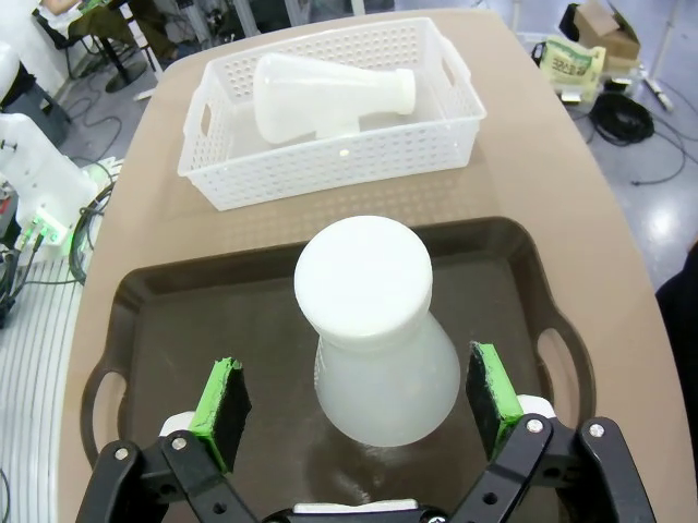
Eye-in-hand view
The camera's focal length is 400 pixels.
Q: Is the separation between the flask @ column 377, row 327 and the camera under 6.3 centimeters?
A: No.
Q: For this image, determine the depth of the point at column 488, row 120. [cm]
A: 41.1
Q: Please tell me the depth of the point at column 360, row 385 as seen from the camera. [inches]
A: 6.7
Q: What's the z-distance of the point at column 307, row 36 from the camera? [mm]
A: 420
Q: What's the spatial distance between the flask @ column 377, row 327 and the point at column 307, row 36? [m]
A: 0.423
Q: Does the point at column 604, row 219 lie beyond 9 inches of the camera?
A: Yes.
